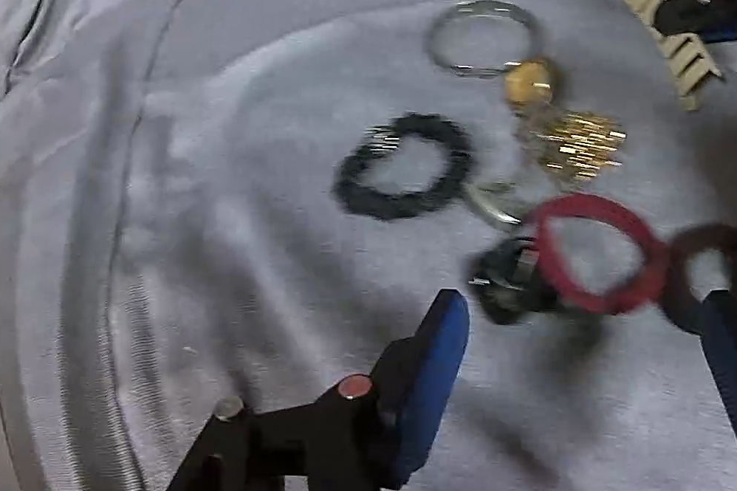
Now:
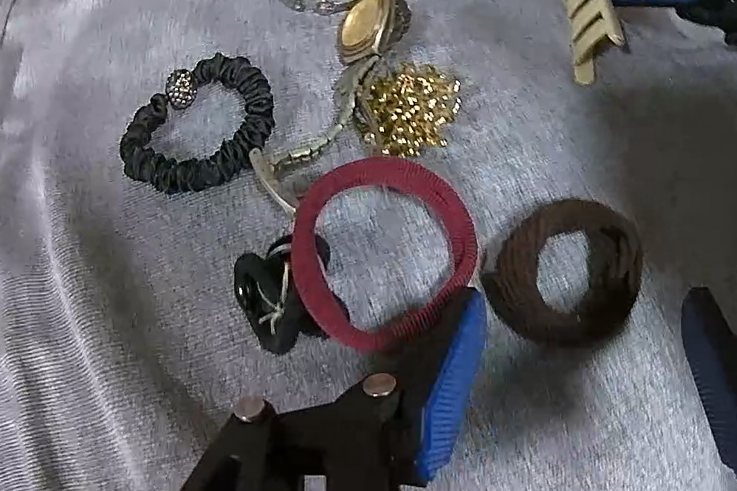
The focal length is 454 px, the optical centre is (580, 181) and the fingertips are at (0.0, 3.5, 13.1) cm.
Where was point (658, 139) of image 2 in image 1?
out of view
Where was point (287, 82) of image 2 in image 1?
[472, 131]
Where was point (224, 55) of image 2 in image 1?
[417, 114]
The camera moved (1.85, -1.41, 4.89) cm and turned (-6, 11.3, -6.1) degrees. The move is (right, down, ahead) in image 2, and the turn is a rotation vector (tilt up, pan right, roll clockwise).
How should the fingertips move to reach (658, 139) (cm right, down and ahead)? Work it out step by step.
Same point in image 1: out of view, so can't triangulate
Depth by eye ≈ 16.2 cm
Right of the camera = (x − centre x) × depth ÷ focal length = (658 − 580) × 16.2 ÷ 454 = 2.8 cm
Down from the camera = (y − centre y) × depth ÷ focal length = (139 − 181) × 16.2 ÷ 454 = -1.5 cm
From the fingertips = (right, down, depth) − fingertips = (2.8, -1.5, 16.2) − (0.0, 3.5, 13.1) = (2.8, -5.0, 3.1) cm
Would the fingertips close on that exact spot? no
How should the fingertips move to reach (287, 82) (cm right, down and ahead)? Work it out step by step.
Same point in image 1: (472, 131)
Lens distortion: too large to triangulate
Depth by eye ≈ 12.3 cm
Right of the camera ≈ -9.5 cm
Down from the camera ≈ -3.2 cm
From the fingertips = (right, down, depth) − fingertips = (-9.5, -3.2, 12.3) − (0.0, 3.5, 13.1) = (-9.5, -6.7, -0.8) cm
Would the fingertips close on that exact spot? no
